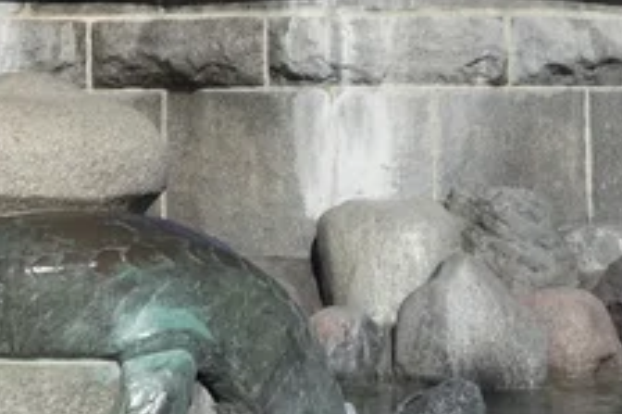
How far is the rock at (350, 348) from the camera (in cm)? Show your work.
Endpoints: (312, 331), (389, 332)
Physical size ≈ 25.5 cm
Apparent size = √((389 - 312)² + (332 - 331)²) = 77 px
Focal length ≈ 1660 px
Depth = focal length · physical size / apparent size = 1660 · 25.5 / 77 = 549.7 cm
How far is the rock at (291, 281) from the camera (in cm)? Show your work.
Endpoints: (259, 256), (316, 312)
Physical size ≈ 30.0 cm
Apparent size = √((316 - 259)² + (312 - 256)²) = 80 px
Depth = focal length · physical size / apparent size = 1660 · 30.0 / 80 = 622.5 cm
